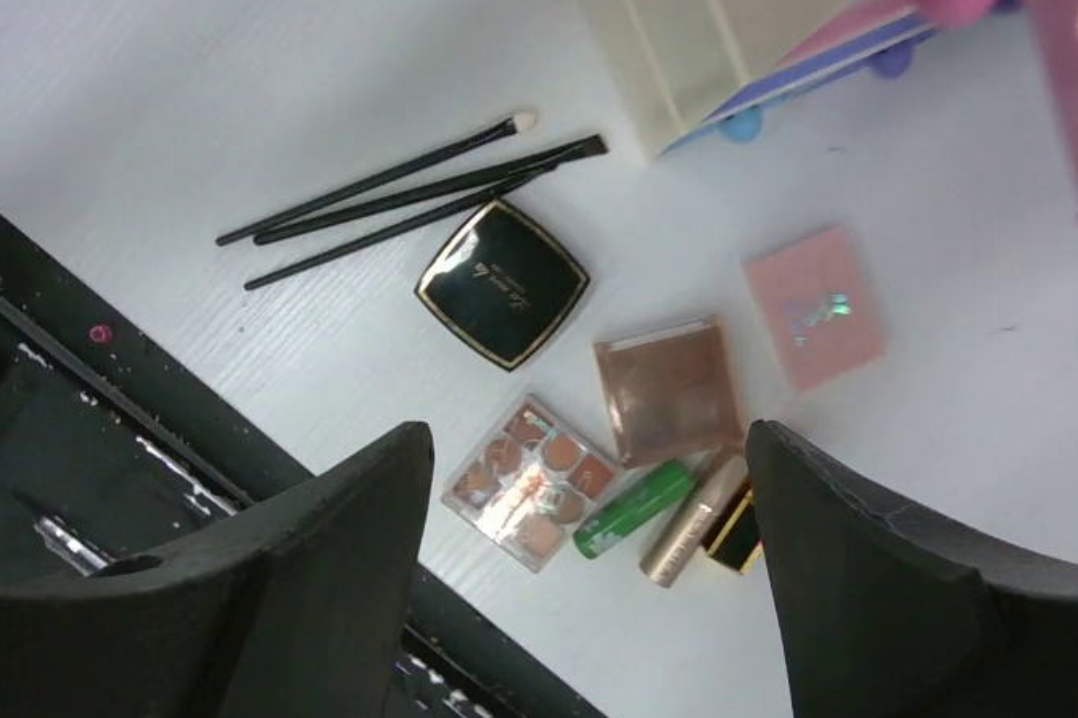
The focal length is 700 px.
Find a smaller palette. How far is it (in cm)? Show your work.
Location: (534, 477)
Edges: (487, 536), (572, 431)
Apparent size = sqrt((572 - 487)^2 + (536 - 431)^2) = 135 px
True size: about 7.1 cm
Distance = focal length * true size / apparent size = 700 * 7.1 / 135 = 36.8 cm
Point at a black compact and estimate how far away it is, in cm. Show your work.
Location: (506, 280)
Edges: (450, 238), (555, 331)
Apparent size = sqrt((555 - 450)^2 + (331 - 238)^2) = 140 px
True size: about 6.6 cm
Distance = focal length * true size / apparent size = 700 * 6.6 / 140 = 33.0 cm
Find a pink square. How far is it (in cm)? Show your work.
Location: (805, 279)
Edges: (792, 245), (843, 372)
Apparent size = sqrt((843 - 792)^2 + (372 - 245)^2) = 137 px
True size: about 7.1 cm
Distance = focal length * true size / apparent size = 700 * 7.1 / 137 = 36.3 cm
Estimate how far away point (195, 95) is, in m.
0.327
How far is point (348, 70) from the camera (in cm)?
33.1
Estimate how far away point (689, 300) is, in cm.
35.8
